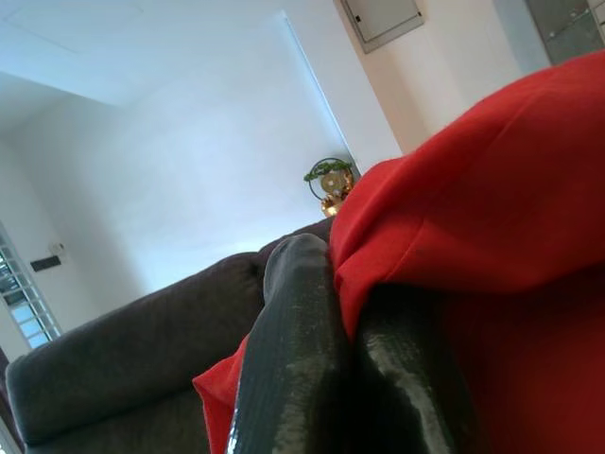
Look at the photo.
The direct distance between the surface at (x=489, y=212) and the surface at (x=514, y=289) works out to 0.013 metres.
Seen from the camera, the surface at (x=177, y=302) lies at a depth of 0.844 metres.
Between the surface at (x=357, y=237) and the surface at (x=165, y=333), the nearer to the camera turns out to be the surface at (x=357, y=237).
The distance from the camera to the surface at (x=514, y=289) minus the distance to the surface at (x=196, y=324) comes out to -0.764 metres.
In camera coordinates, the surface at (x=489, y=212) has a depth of 0.062 metres.
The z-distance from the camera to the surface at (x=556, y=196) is 0.060 metres.
